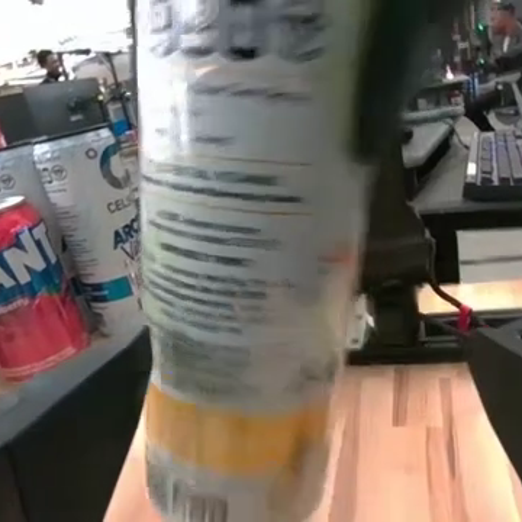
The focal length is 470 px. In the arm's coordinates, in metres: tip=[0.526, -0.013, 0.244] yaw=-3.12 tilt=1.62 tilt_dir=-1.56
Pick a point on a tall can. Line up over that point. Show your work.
Tall can: pixel (235, 261)
Going straight down, the gripper lands at: (312, 347)
Offset right in the picture ≈ -0.013 m
Offset up in the picture ≈ -0.004 m
Picture right, in the arm's axes = (cos(yaw), sin(yaw)) = (cos(-3.12), sin(-3.12)) = (-1.000, -0.022)
Picture up, in the arm's axes = (-sin(yaw), cos(yaw)) = (0.022, -1.000)
Move = offset right * picture right + offset up * picture up = -0.013 * (-1.000, -0.022) + (-0.004) * (0.022, -1.000) = (0.013, 0.004) m
Target = tip + move = (0.526, -0.013) + (0.013, 0.004) = (0.539, -0.009) m
Length of the move = sqrt(0.013^2 + 0.004^2) = 0.014 m
Lined up already (within 0.02 m)? 0.014 < 0.02, so yes
